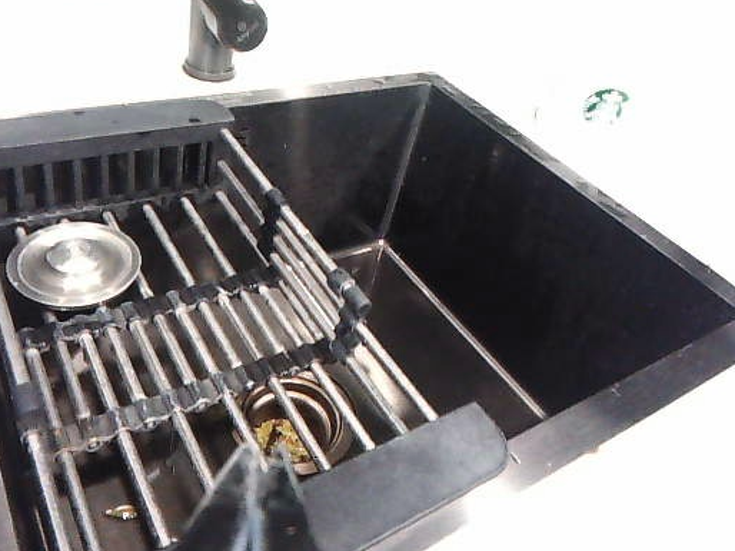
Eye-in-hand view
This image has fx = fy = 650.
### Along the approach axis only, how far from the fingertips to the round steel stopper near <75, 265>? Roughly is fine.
304 millimeters

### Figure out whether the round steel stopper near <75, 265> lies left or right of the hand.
Left

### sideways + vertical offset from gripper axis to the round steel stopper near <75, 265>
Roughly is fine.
165 millimeters left; 166 millimeters down

